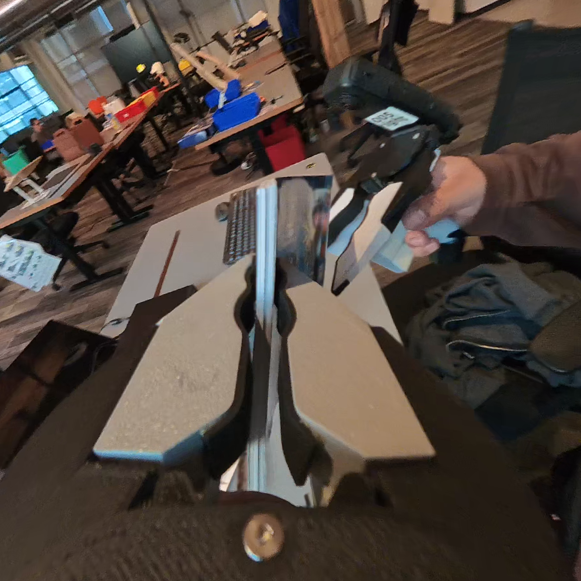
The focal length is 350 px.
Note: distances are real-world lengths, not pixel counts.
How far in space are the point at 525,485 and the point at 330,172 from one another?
1.176 metres

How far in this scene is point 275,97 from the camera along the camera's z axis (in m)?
2.387

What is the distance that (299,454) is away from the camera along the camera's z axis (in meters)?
0.074

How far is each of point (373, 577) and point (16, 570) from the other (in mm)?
49

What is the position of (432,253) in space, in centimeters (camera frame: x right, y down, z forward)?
(13.7, -3.6, 35.5)

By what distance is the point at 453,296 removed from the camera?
0.820m

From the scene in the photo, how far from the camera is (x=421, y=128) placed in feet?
0.990

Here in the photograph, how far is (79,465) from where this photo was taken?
60 millimetres

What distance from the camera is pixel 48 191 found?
275.0cm

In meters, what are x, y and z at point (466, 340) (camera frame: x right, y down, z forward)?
(0.383, 0.110, 0.801)

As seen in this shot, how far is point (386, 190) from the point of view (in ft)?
0.965

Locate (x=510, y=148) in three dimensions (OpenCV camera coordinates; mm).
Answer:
(197, -128, 332)

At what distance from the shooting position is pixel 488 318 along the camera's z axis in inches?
31.24

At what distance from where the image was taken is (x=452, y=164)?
324 mm
